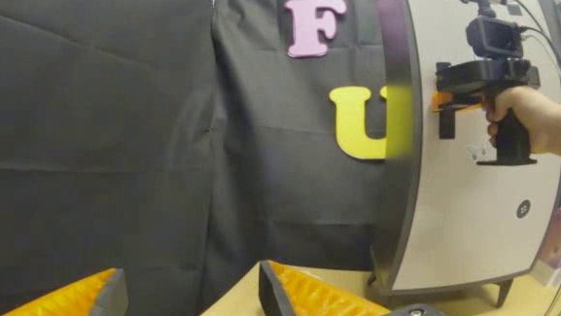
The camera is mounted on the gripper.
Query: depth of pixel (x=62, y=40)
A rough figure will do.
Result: 0.59 m or so.
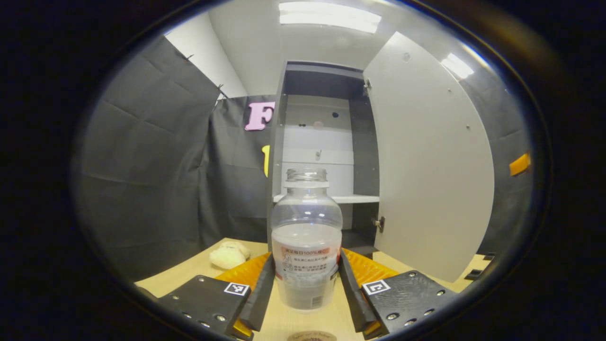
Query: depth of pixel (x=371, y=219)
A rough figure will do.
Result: 0.50 m or so.
